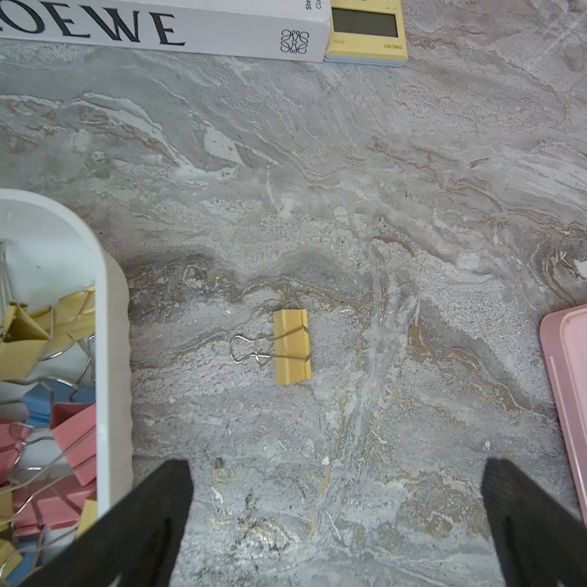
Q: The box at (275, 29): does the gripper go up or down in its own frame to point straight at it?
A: Up.
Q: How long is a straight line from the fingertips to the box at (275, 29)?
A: Roughly 29.4 cm.
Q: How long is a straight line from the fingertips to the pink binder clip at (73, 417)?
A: Roughly 18.0 cm.
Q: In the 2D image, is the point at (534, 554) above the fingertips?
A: No.
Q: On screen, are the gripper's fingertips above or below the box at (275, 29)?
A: Below.
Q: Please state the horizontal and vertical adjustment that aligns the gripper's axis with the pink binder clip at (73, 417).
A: 15.4 cm left / 5.7 cm down.
